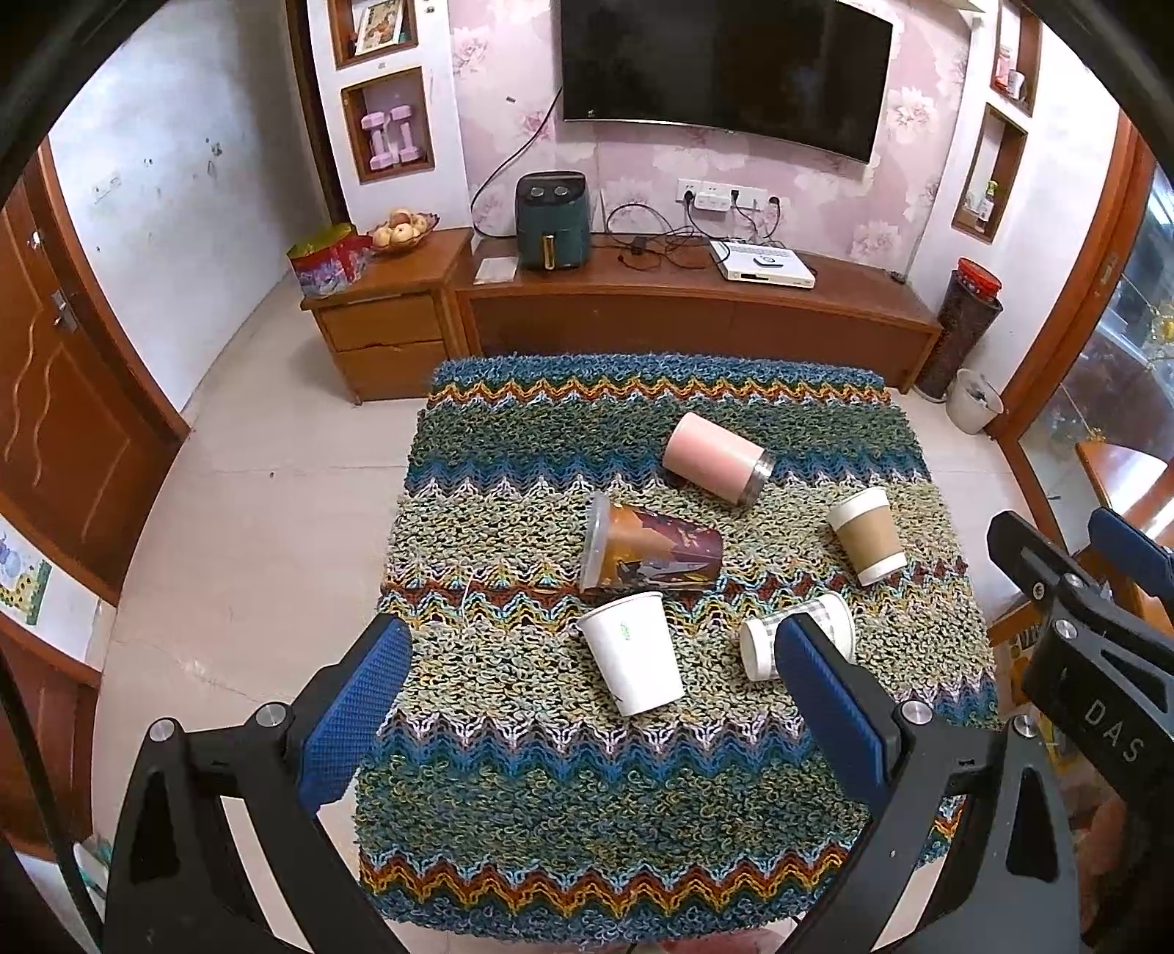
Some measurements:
Leave the rightmost of the two items and take the other. Which one gets taken, the brown sleeved cup at (868, 536) or the printed plastic cup at (650, 547)? -> The printed plastic cup.
If the brown sleeved cup at (868, 536) and the printed plastic cup at (650, 547) got mixed up and traded places, where would the printed plastic cup at (650, 547) sit relative to the brown sleeved cup at (868, 536) afterward, left or right? -> Right.
